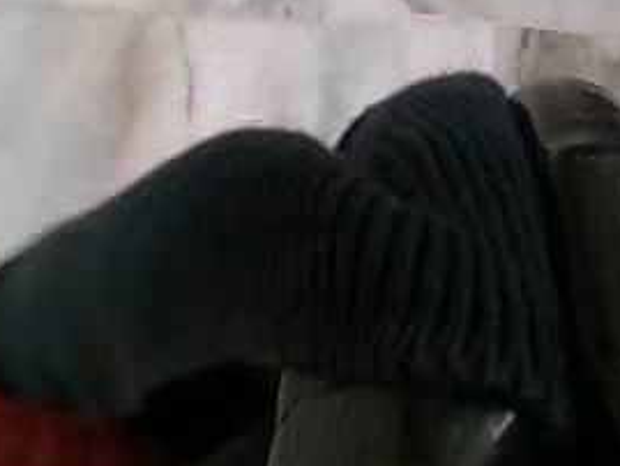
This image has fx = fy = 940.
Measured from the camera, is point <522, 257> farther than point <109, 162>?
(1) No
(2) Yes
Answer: (1) No
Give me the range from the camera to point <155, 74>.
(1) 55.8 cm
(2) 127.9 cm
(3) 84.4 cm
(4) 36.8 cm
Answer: (3) 84.4 cm
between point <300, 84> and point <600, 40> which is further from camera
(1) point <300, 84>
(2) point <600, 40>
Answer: (2) point <600, 40>
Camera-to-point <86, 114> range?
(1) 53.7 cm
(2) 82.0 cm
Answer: (2) 82.0 cm
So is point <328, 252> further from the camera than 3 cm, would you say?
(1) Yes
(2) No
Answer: (1) Yes
